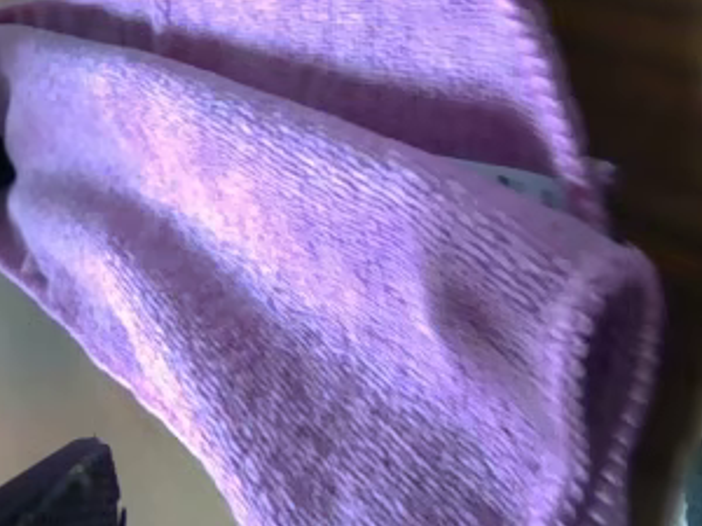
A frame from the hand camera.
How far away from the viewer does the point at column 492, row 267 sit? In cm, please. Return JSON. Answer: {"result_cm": 10.4}
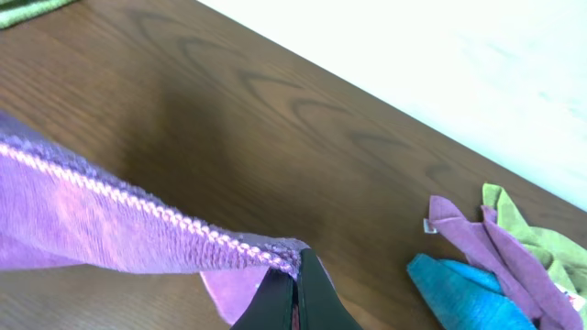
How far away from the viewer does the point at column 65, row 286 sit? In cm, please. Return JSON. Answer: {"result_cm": 28.9}
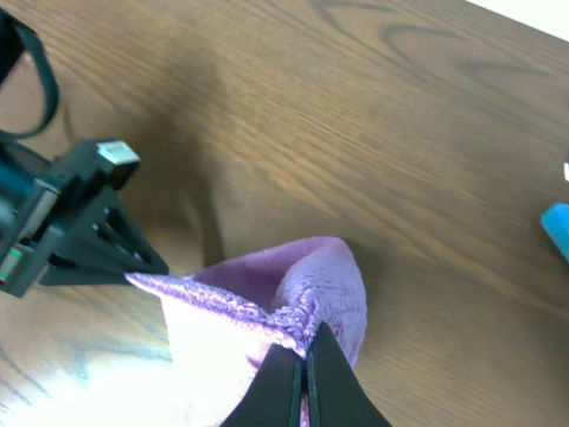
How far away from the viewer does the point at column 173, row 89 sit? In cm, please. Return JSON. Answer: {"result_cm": 43.3}
